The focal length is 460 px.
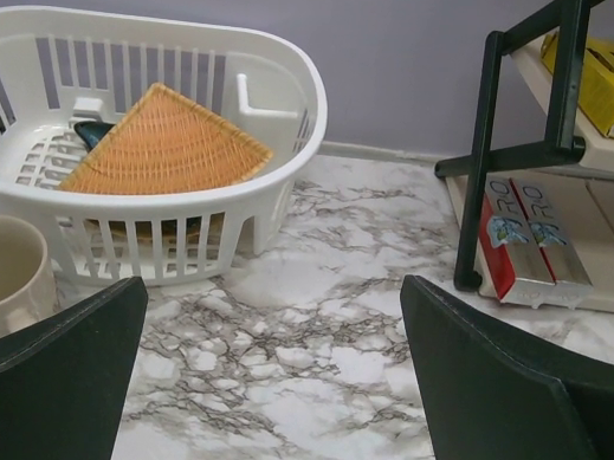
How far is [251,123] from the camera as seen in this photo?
22.73 inches

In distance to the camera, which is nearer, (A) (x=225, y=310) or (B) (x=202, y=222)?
(B) (x=202, y=222)

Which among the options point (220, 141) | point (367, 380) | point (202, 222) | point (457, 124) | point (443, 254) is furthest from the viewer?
point (457, 124)

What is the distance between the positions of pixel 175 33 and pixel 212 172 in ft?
0.650

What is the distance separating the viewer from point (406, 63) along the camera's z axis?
657mm

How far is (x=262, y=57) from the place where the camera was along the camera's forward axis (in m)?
0.607

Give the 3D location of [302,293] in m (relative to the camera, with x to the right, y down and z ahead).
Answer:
(-0.006, 0.073, 0.531)

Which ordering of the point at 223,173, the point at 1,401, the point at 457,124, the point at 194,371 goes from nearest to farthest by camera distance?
the point at 1,401
the point at 194,371
the point at 223,173
the point at 457,124

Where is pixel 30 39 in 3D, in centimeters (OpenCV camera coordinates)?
(-33.8, -23.3, 54.8)

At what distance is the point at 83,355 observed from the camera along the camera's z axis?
0.341 feet

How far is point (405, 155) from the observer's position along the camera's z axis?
75.5 cm

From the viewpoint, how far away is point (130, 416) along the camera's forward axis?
1.330 ft

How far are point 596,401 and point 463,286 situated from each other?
0.535 m

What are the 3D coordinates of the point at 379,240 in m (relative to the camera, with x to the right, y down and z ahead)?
(0.094, 0.014, 0.610)

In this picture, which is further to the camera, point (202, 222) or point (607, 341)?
point (607, 341)

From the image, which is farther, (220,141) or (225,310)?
(220,141)

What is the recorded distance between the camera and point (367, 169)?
0.709 meters

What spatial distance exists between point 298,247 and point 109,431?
460 millimetres

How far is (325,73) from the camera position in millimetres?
662

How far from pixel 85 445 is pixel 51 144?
1.966 feet

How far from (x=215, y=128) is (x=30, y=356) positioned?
1.674ft

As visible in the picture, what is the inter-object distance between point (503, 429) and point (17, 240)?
1.278 feet

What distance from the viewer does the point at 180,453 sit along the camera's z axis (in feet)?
1.291
